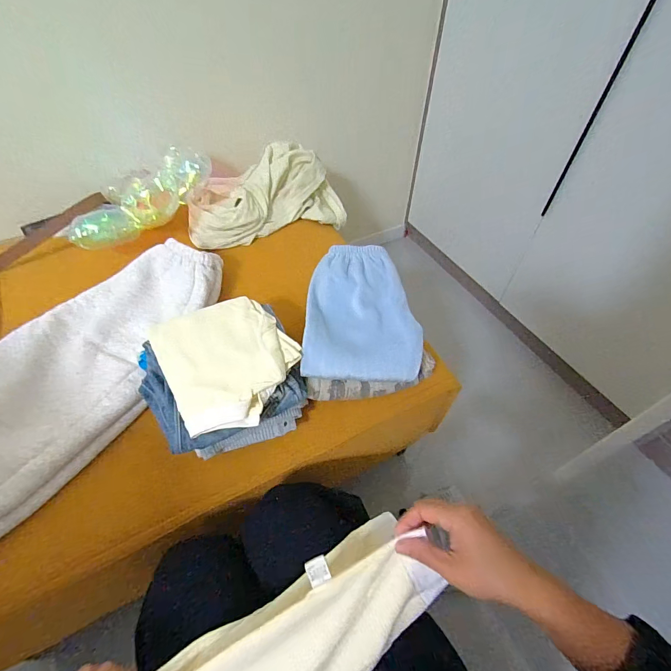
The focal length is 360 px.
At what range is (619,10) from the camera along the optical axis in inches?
23.58

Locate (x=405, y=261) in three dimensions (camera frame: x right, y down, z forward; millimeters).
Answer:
(276, -291, 1405)

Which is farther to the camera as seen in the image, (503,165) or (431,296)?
(431,296)

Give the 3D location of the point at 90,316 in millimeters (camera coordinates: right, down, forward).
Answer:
(-394, -31, 595)

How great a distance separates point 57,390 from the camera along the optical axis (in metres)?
0.518

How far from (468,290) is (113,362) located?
1.031 metres

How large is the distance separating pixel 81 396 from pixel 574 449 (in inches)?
46.16

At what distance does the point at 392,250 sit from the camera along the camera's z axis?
142.6 cm

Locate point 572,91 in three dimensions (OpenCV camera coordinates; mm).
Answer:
(477, -490, 713)

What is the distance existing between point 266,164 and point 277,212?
0.102 meters

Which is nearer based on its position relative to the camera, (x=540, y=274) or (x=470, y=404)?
(x=540, y=274)

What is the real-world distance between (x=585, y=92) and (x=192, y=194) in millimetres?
808

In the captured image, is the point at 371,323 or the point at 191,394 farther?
the point at 371,323

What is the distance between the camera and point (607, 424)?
2.998 feet

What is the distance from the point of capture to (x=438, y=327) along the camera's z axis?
1.366m

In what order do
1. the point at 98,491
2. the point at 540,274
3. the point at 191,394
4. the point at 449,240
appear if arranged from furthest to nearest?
the point at 449,240, the point at 540,274, the point at 98,491, the point at 191,394

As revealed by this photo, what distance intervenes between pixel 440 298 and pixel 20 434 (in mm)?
1191

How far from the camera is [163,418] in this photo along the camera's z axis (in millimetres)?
463

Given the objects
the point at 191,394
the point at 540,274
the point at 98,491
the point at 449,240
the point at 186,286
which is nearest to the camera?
the point at 191,394

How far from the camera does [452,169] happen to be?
111.1 cm

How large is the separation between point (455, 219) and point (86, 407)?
1089 mm

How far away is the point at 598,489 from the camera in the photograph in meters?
1.008

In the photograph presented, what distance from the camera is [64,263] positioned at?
68.8cm
